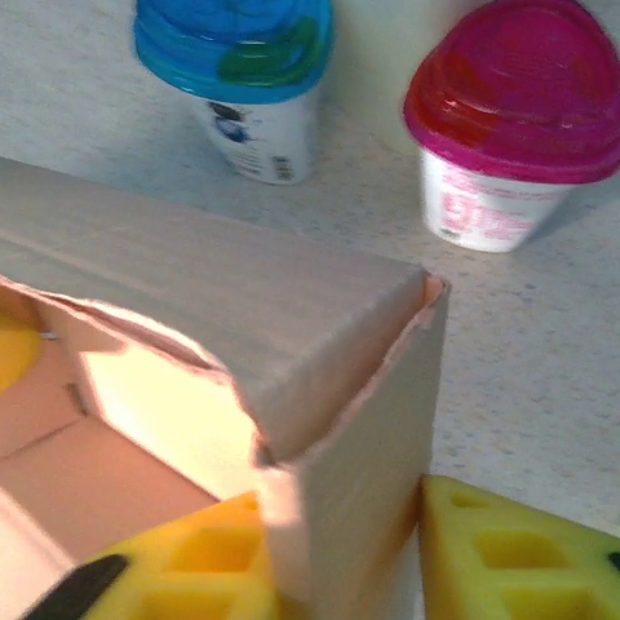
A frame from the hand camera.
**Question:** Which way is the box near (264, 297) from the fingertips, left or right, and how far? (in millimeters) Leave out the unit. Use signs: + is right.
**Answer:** -13

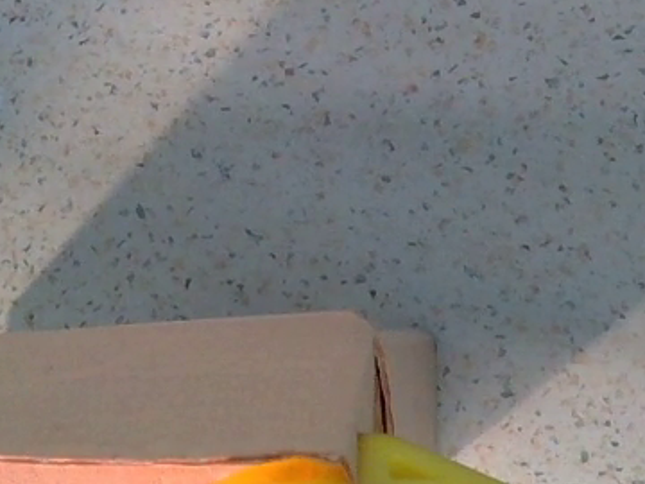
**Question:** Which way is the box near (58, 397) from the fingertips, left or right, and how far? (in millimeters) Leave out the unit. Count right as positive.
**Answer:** -45

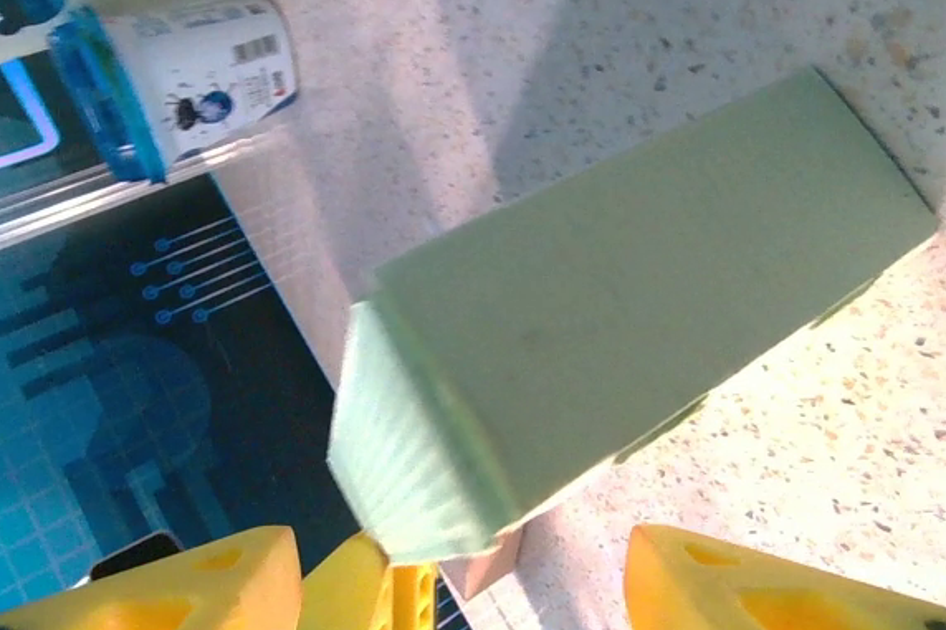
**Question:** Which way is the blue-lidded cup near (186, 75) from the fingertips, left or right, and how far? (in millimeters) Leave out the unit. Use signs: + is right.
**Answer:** -141

